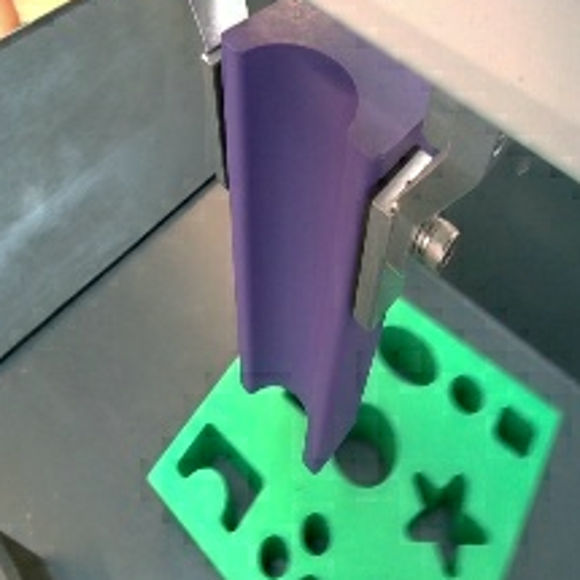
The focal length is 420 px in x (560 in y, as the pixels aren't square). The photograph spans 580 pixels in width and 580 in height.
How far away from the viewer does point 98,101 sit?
0.489 m

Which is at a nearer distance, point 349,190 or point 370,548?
point 349,190

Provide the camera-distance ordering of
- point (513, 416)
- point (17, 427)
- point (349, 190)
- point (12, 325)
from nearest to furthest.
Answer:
point (349, 190)
point (513, 416)
point (17, 427)
point (12, 325)

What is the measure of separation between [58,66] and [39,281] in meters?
0.185

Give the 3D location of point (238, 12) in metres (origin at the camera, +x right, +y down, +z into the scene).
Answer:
(-0.017, -0.068, 0.139)

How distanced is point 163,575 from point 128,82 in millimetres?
412

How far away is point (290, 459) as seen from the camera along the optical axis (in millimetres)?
318

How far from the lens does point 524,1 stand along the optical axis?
6.3 cm

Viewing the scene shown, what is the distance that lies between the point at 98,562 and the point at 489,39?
1.253 ft

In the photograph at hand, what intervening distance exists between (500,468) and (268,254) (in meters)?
0.241

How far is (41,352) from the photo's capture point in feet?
1.428

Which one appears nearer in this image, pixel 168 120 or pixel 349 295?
pixel 349 295

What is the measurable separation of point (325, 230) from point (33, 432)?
1.221 ft

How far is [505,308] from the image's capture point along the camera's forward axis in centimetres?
41.7

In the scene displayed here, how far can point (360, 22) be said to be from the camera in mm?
80

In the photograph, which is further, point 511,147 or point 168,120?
point 168,120

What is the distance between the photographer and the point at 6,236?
17.15 inches

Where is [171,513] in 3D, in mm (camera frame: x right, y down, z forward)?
(-101, 143, 351)

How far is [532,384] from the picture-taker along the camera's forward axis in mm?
394

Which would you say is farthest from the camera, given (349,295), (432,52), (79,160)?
(79,160)

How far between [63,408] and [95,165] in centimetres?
21.0

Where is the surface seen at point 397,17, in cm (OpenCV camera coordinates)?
(1.9, -3.6, 7.5)

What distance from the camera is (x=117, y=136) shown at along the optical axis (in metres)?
0.496
